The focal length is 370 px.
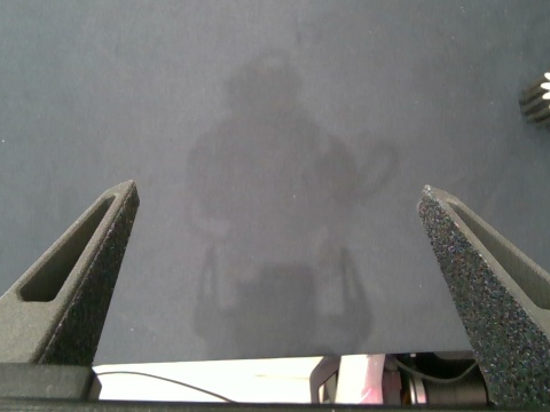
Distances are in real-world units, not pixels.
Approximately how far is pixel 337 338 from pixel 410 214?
0.357ft

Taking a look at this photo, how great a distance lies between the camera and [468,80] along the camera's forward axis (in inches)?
11.91

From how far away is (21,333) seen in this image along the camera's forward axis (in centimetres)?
6.5

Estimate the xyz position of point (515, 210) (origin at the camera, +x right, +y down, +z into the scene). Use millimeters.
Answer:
(179, 3, 291)

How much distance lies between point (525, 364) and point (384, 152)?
232 mm

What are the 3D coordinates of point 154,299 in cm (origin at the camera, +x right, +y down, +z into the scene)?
(-9.5, 7.3, 28.5)

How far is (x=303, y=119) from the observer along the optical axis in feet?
0.987

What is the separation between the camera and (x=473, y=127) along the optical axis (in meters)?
0.298

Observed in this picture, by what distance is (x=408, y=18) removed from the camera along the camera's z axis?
30.9 cm

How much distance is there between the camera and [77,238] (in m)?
0.091

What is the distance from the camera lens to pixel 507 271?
98 mm

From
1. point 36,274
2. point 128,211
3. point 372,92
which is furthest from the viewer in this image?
point 372,92

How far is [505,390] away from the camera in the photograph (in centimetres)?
8.6

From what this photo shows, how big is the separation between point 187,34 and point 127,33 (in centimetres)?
5.3

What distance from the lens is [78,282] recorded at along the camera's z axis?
78mm

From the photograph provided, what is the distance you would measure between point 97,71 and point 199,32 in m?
0.094

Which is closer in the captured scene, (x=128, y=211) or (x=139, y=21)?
(x=128, y=211)

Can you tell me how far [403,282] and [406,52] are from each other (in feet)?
0.599

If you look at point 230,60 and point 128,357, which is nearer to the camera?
point 128,357

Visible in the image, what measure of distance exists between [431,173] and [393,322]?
0.383 feet

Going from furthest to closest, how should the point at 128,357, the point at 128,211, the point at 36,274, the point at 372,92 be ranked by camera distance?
the point at 372,92 → the point at 128,357 → the point at 128,211 → the point at 36,274

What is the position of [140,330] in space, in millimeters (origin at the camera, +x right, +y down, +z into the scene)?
(-105, 97, 283)

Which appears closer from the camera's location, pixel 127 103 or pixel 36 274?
pixel 36 274
